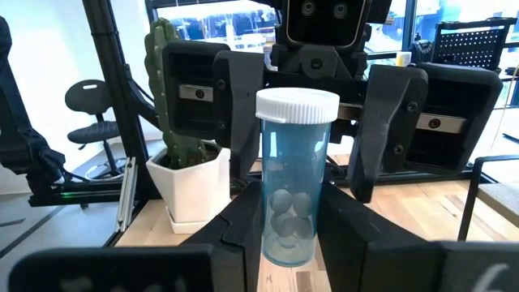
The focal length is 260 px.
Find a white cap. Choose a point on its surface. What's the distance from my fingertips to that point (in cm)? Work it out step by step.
Where the fingertips would meet: at (290, 191), depth ≈ 10.9 cm
White cap: at (287, 105), depth ≈ 7.9 cm
Forward = object depth - fingertip depth = 7.9 - 10.9 = -3.0 cm
Right of the fingertips ≈ -0.4 cm
Down from the fingertips ≈ -3.1 cm
Total distance = sqrt(forward^2 + right^2 + down^2) = sqrt((-3.0)^2 + (-0.4)^2 + (-3.1)^2) = 4.3 cm
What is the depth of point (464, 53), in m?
1.90
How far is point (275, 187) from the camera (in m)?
0.09
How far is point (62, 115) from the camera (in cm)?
252.1
